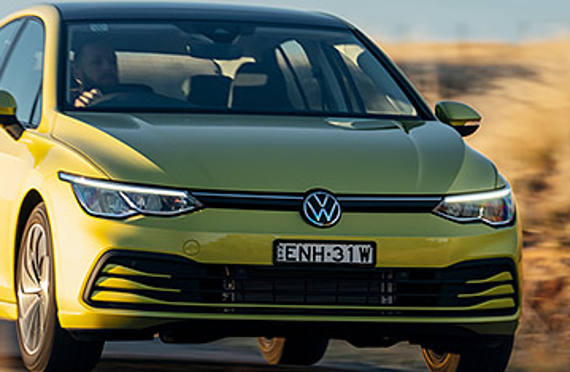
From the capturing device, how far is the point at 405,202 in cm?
1383

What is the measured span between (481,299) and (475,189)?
0.46 metres

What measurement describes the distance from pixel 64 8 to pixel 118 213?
2797 millimetres

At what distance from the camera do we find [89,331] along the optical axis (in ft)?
45.2

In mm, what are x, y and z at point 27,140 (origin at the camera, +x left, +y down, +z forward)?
(1123, -198, 14869)

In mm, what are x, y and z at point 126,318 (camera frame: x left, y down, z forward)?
(636, 531, 13643)

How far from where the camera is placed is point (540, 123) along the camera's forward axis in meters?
27.7

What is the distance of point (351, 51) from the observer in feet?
158

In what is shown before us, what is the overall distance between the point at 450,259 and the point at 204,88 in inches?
82.1

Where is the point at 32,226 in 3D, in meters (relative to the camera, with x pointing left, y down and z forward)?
(1.07, 0.17, 14.38)

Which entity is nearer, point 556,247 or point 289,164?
point 289,164

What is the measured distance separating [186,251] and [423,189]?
1.08m

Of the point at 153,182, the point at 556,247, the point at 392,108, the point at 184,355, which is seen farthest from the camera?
the point at 556,247

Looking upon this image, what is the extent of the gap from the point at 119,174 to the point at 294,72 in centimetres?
277

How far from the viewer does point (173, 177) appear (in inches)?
536

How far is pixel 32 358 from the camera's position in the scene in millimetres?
14517

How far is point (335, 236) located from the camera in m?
13.6

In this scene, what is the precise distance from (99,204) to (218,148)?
2.04 feet

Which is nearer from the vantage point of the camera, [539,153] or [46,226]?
[46,226]

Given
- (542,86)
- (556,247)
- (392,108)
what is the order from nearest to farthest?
(392,108) < (556,247) < (542,86)

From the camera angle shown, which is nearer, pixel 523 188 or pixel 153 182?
pixel 153 182

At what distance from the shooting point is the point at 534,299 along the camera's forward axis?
22.1 metres

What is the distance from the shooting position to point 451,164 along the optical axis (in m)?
14.3
